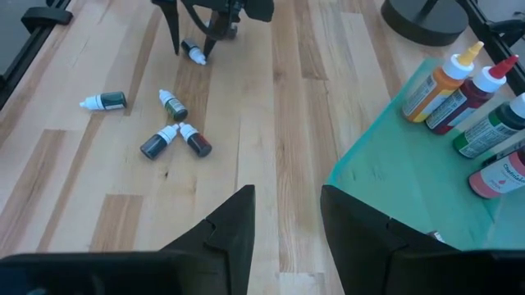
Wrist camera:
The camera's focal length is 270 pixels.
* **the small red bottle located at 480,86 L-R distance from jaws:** 23.3 cm right.
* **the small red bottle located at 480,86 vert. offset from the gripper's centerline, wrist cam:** 1.7 cm up.
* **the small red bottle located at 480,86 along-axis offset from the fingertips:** 20.7 cm.
